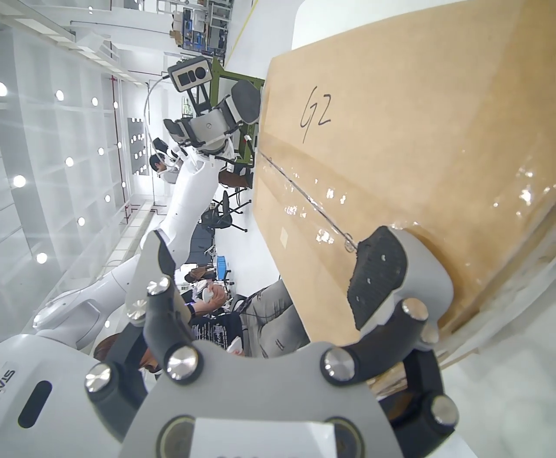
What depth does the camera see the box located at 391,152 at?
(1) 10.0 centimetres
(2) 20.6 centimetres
1
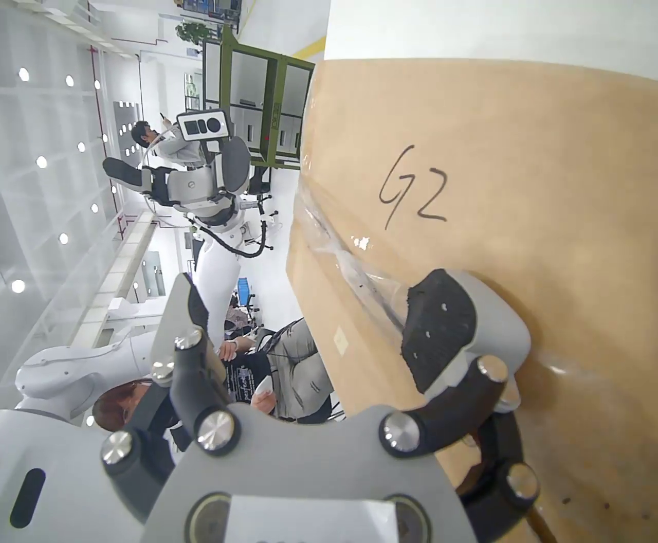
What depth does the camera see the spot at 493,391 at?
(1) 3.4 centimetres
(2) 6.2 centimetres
2
